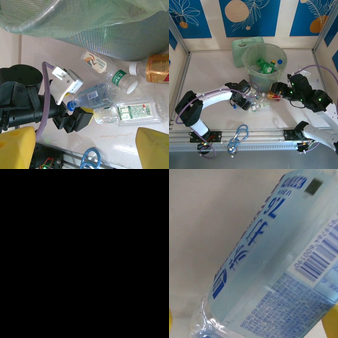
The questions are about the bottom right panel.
Is the spot at 251,169 further away from the camera than the spot at 216,309? Return a boolean.
true
Depth estimate for the spot at 240,191, please. Tell me briefly.
10.8 cm or so.
So how far away from us is the spot at 214,173 in this picture? Tell me briefly.
Around 10.3 cm.
Tell me the distance from the viewpoint to the spot at 309,312. Tell me briefly.
Close to 7.4 cm.
Report the depth value at the spot at 175,264. Tell me briefly.
Estimated at 11.8 cm.
Tell me the distance from the viewpoint to the spot at 319,309. Answer in a sentence.
The spot at 319,309 sits about 7.4 cm away.
So how far is the spot at 309,312 from the spot at 175,264? Answer in a sentence.
It's about 9.8 cm.
